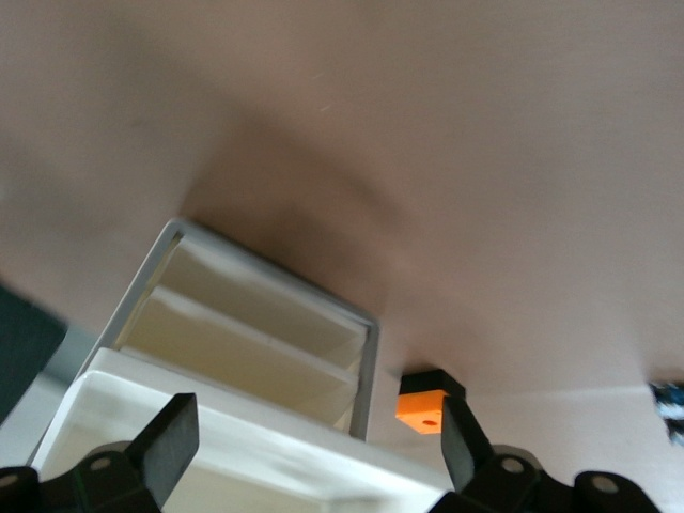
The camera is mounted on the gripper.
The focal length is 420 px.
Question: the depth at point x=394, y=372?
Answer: Its depth is about 0.639 m.

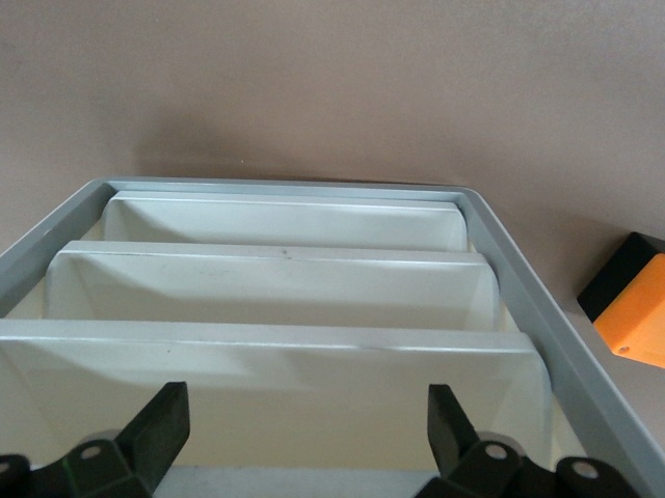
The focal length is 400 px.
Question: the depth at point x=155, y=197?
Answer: Its depth is about 0.290 m.

